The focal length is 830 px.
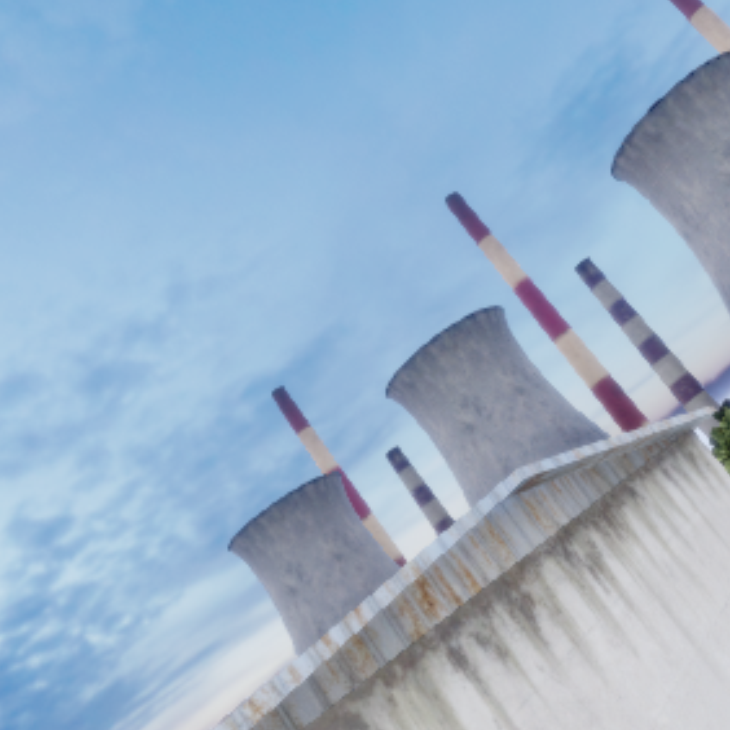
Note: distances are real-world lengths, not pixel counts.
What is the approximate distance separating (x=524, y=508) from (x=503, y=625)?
2246mm

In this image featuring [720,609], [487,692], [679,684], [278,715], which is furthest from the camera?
[720,609]

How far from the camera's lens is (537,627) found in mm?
10617

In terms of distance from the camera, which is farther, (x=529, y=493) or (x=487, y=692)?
(x=529, y=493)

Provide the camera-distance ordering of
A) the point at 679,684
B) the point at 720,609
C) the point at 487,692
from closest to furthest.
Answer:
the point at 487,692, the point at 679,684, the point at 720,609

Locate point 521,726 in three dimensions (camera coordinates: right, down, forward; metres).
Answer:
(1.84, 4.05, 9.40)

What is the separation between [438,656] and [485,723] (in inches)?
33.7

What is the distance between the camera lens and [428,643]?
30.9 feet

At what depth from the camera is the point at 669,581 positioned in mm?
13216

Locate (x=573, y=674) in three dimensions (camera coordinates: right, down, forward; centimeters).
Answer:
(272, 392, 1044)

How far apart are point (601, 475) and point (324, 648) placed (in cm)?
780

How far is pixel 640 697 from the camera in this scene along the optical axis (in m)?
10.9

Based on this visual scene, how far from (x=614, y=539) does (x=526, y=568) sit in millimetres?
2546

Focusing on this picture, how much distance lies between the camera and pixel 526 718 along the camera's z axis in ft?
31.2

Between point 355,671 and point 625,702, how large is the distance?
4.23 m

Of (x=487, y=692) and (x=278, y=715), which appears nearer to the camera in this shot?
(x=278, y=715)

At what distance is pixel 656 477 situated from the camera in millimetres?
15355

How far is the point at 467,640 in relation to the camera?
9775 mm

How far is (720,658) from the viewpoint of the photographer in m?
12.6

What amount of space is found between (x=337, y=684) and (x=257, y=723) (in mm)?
974

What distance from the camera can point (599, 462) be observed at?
14.2 meters

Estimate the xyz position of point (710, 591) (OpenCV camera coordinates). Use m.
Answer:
(6.06, 3.94, 13.80)

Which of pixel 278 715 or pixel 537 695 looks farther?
pixel 537 695
